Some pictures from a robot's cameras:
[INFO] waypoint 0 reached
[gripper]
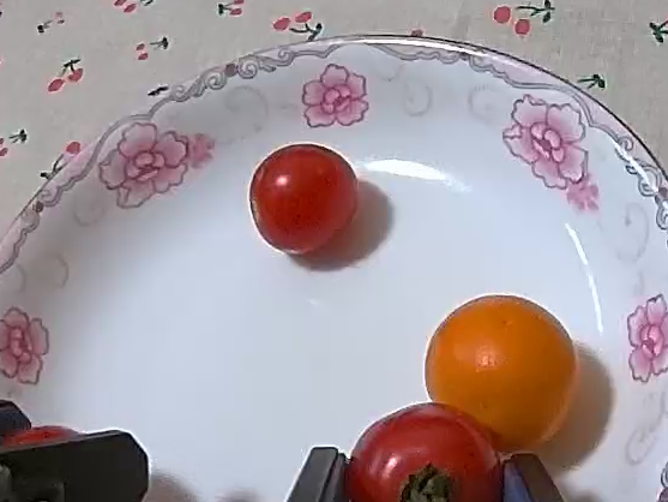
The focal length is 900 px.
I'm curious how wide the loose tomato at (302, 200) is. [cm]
approximately 2.8 cm
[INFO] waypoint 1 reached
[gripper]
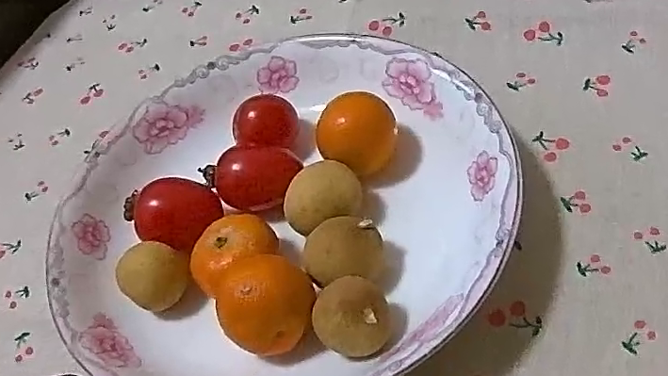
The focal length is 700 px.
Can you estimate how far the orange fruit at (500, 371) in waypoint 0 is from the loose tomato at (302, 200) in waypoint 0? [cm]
approximately 7.4 cm
